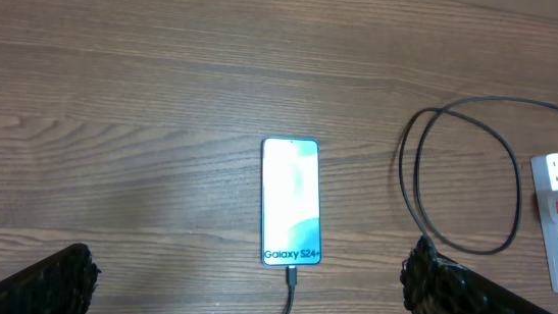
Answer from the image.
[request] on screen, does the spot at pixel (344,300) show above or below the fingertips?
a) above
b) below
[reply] b)
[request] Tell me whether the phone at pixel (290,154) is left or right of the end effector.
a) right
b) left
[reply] a)
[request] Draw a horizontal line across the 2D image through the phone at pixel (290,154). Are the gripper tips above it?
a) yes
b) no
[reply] b)
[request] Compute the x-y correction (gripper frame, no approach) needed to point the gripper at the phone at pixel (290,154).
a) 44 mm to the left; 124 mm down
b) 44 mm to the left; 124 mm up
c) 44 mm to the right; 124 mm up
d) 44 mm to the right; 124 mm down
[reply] d)
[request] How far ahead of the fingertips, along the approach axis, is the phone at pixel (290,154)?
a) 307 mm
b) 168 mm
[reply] a)
